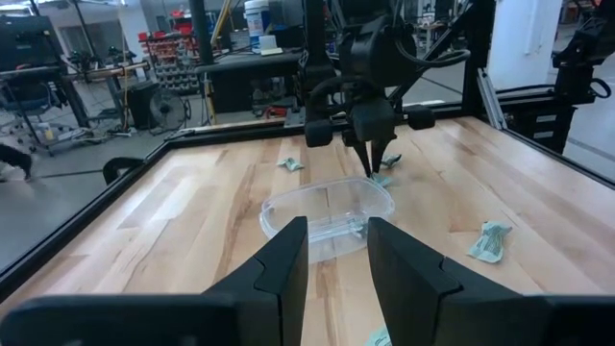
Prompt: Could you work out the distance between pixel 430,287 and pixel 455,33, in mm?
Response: 725 mm

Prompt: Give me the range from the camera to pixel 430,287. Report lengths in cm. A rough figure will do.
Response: 6 cm

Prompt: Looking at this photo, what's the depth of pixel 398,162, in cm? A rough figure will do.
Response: 53 cm

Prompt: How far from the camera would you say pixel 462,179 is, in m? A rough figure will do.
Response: 0.46 m

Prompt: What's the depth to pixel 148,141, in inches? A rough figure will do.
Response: 125 in

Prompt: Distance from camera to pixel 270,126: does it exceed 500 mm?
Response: yes

